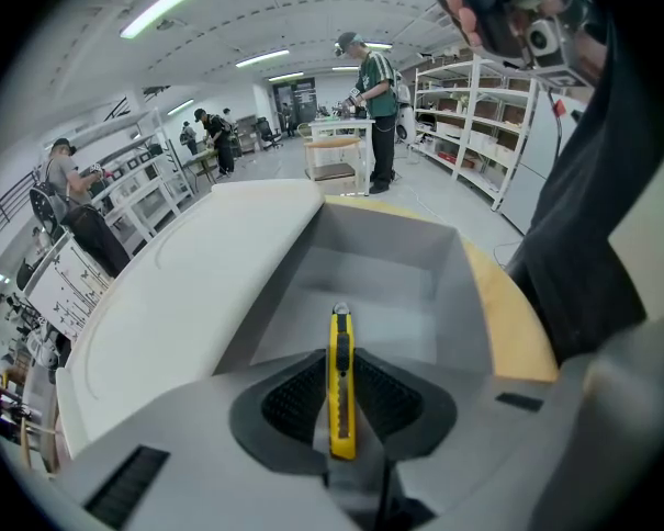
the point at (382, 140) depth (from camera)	156 cm
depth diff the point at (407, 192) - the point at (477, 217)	40 cm
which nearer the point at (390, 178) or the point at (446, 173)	The point at (390, 178)
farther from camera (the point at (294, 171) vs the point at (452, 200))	The point at (294, 171)
